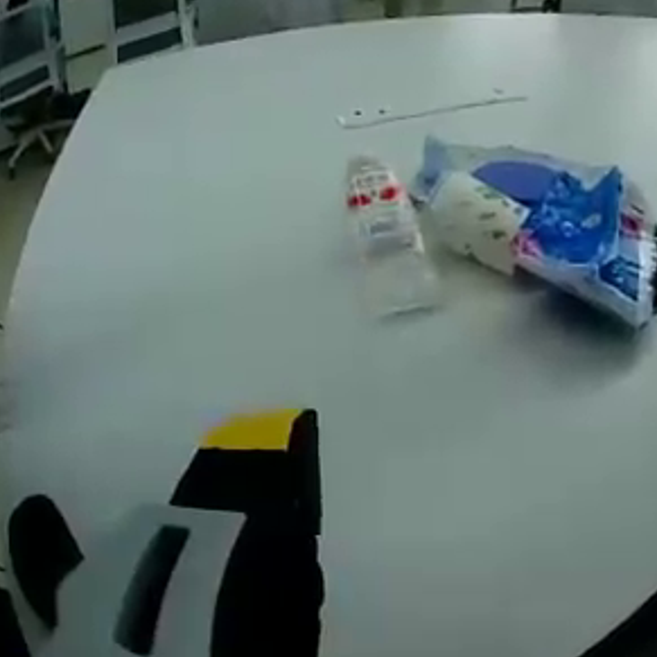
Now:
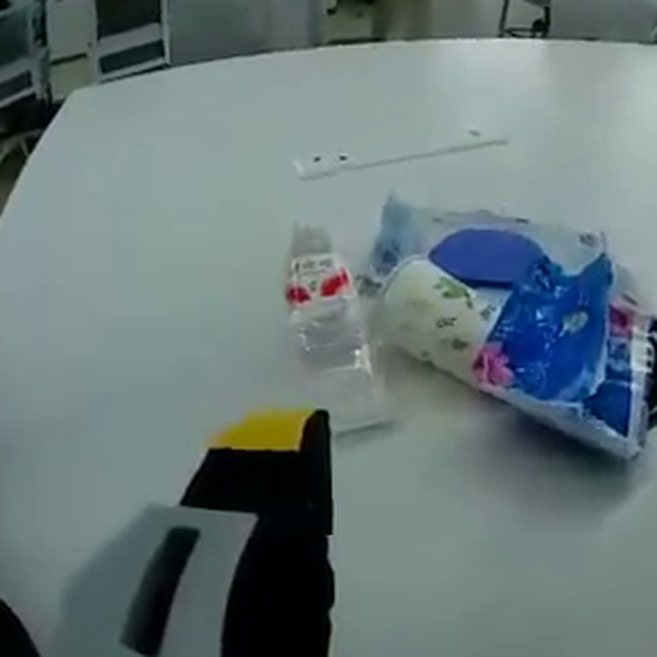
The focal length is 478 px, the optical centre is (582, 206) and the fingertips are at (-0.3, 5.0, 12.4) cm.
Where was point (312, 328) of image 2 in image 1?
[374, 223]
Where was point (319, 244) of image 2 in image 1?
[373, 168]
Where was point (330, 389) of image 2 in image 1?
[387, 273]
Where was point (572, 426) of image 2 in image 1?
[588, 290]
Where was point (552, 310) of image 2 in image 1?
[572, 211]
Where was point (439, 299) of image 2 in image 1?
[480, 199]
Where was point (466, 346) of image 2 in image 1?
[503, 235]
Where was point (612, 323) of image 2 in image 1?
[623, 225]
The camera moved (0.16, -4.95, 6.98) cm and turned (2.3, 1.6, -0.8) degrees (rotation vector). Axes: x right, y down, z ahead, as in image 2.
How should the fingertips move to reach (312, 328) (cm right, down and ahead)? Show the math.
Match in image 1: (374, 223)
Lens distortion: too large to triangulate
Estimated depth ≈ 24.7 cm
Right of the camera ≈ -16.2 cm
Down from the camera ≈ 7.3 cm
Offset = (right, down, depth) - fingertips = (-16.2, 7.3, 24.7) - (-0.3, 5.0, 12.4) = (-15.9, 2.3, 12.3) cm
Between the fingers? no
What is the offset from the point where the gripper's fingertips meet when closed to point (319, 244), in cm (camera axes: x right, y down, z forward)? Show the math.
Match in image 1: (373, 168)
Lens distortion: too large to triangulate
Estimated depth ≈ 31.3 cm
Right of the camera ≈ -19.4 cm
Down from the camera ≈ 2.9 cm
Offset = (right, down, depth) - fingertips = (-19.4, 2.9, 31.3) - (-0.3, 5.0, 12.4) = (-19.1, -2.1, 18.9) cm
Between the fingers? no
